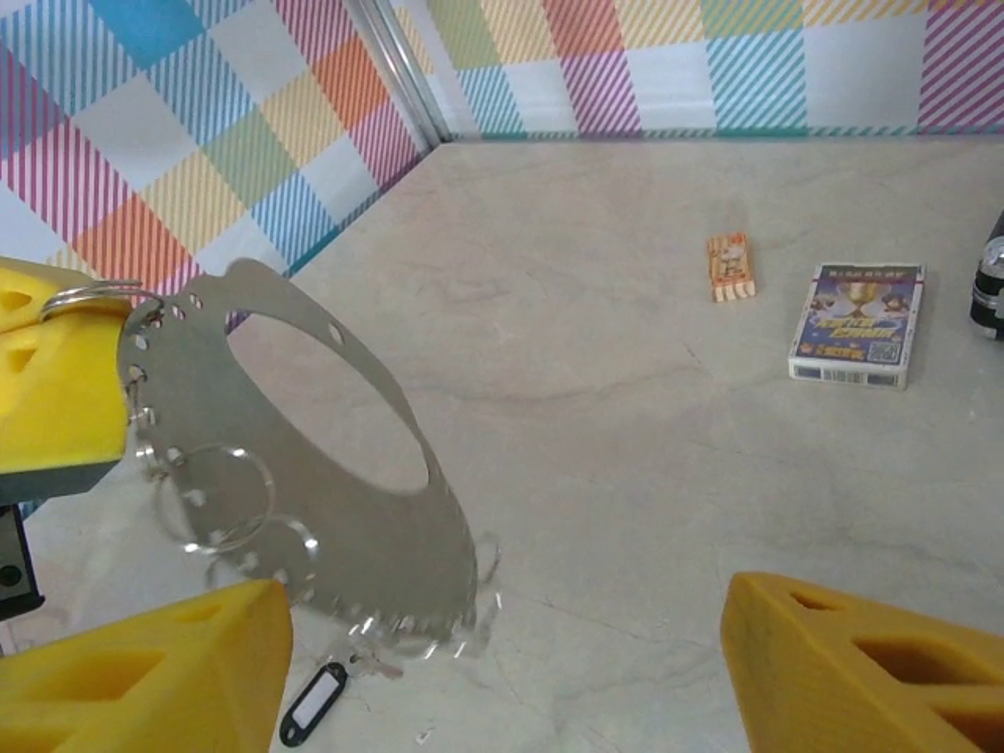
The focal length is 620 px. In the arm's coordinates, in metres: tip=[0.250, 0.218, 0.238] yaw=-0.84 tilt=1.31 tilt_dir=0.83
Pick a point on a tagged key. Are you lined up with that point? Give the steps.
Tagged key: at (316, 700)
Going straight down, the gripper lands: below the image
Gap right in the image ~ -0.198 m
Gap up in the image ~ 0.089 m
Image right, in the arm's axes = (cos(yaw), sin(yaw)) = (cos(-0.84), sin(-0.84)) = (0.667, -0.745)
Image up, in the arm's axes = (-sin(yaw), cos(yaw)) = (0.745, 0.667)
Move = gap right * image right + gap up * image up = -0.198 * (0.667, -0.745) + 0.089 * (0.745, 0.667) = (-0.066, 0.207) m
Goal = tip + move = (0.250, 0.218) + (-0.066, 0.207) = (0.184, 0.425) m
Length of the move = sqrt((-0.066)**2 + 0.207**2) = 0.217 m
Lined up (within 0.02 m)? 0.217 >= 0.02, so no
